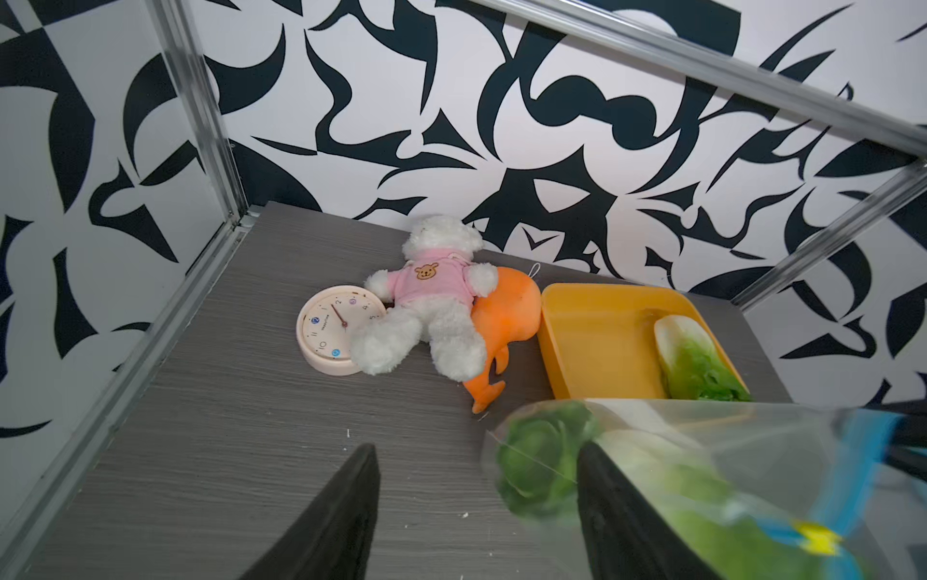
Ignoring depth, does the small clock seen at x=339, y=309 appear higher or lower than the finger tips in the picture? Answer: Higher
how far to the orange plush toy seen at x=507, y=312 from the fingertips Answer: 40.1 cm
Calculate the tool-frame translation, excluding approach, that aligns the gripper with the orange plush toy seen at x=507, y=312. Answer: Right by 5.3 cm, down by 17.8 cm
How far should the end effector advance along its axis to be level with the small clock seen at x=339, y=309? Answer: 34.4 cm
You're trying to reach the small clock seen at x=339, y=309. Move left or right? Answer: Left
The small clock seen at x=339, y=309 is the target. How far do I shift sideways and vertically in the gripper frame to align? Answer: Left by 19.5 cm, down by 16.4 cm
